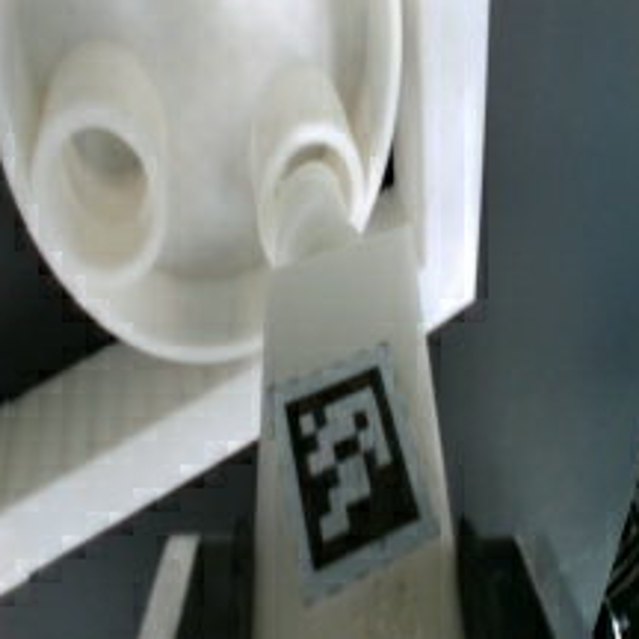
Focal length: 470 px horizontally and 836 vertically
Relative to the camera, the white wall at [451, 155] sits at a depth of 5.7 inches.
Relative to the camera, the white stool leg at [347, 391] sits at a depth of 3.2 inches.
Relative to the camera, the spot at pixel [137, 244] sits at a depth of 5.5 inches.
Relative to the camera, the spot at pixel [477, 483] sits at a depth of 11.0 inches.
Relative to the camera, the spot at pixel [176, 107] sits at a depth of 5.6 inches.
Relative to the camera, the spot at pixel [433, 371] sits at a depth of 9.0 inches.
